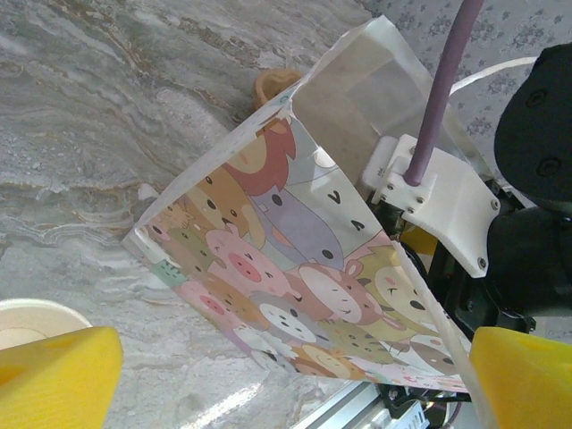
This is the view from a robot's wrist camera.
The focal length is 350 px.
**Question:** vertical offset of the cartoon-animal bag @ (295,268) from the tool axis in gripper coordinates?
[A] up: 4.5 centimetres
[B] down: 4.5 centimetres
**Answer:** B

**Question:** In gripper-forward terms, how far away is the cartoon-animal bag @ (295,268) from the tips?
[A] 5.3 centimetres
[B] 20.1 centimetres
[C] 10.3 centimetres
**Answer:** C

